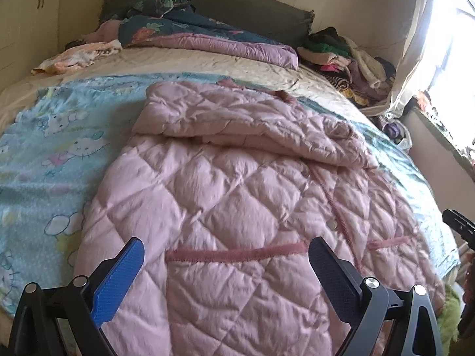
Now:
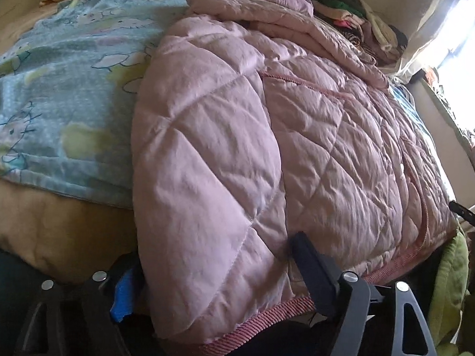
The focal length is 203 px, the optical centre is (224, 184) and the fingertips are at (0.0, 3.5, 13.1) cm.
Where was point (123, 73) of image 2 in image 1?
[66, 242]
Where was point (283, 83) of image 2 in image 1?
[186, 267]
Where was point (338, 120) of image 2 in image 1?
[245, 299]
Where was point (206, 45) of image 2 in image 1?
[120, 222]
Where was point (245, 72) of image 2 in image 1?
[147, 264]
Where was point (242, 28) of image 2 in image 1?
[182, 151]
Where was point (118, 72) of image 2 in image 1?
[63, 242]
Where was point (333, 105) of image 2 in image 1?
[244, 281]
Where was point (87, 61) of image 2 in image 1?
[41, 219]
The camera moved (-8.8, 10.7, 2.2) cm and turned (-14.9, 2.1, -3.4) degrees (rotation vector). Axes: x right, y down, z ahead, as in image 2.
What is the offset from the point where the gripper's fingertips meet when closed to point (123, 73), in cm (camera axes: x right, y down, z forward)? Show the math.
Same point in image 1: (66, 242)
Lens distortion: too large to triangulate
Estimated depth ≈ 14.0 cm
Right of the camera ≈ -8.8 cm
Down from the camera ≈ -9.7 cm
Offset = (right, down, depth) - fingertips = (-8.8, -9.7, 14.0) - (0.0, 3.5, 13.1) = (-8.8, -13.2, 0.9) cm
Would the fingertips close on that exact spot? no
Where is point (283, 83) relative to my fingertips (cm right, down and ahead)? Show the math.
Same point in image 1: (186, 267)
Lens distortion: too large to triangulate
Estimated depth ≈ 14.7 cm
Right of the camera ≈ 4.8 cm
Down from the camera ≈ -8.4 cm
Offset = (right, down, depth) - fingertips = (4.8, -8.4, 14.7) - (0.0, 3.5, 13.1) = (4.8, -11.9, 1.6) cm
Would the fingertips close on that exact spot? no
